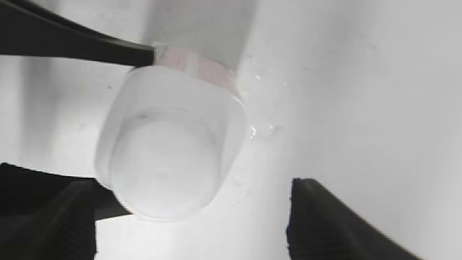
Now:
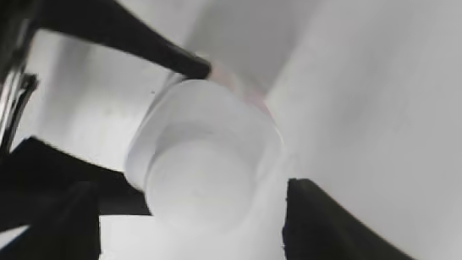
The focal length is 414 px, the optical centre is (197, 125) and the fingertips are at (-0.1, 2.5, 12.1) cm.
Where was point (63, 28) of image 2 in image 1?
out of view
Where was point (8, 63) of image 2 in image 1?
out of view
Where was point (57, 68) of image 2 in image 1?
[22, 89]
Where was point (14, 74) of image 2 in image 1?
out of view
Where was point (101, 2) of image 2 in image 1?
[22, 14]
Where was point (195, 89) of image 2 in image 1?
[146, 77]
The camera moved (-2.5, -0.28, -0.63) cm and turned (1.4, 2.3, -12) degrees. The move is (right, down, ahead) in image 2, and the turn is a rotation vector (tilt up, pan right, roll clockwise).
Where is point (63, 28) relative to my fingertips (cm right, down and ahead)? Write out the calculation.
In image 1: out of view, so can't triangulate
Depth ≈ 15.7 cm
Right of the camera = (x - centre x) * depth / focal length = (63 - 197) * 15.7 / 414 = -5.1 cm
Down from the camera = (y - centre y) * depth / focal length = (28 - 125) * 15.7 / 414 = -3.7 cm
From the fingertips = (right, down, depth) - fingertips = (-5.1, -3.7, 15.7) - (-0.1, 2.5, 12.1) = (-5.0, -6.2, 3.6) cm
Between the fingers? no
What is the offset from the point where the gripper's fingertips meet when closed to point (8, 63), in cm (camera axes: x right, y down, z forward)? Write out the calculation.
In image 1: out of view, so can't triangulate
Depth ≈ 15.0 cm
Right of the camera = (x - centre x) * depth / focal length = (8 - 197) * 15.0 / 414 = -6.8 cm
Down from the camera = (y - centre y) * depth / focal length = (63 - 125) * 15.0 / 414 = -2.2 cm
From the fingertips = (right, down, depth) - fingertips = (-6.8, -2.2, 15.0) - (-0.1, 2.5, 12.1) = (-6.7, -4.7, 2.9) cm
Between the fingers? no
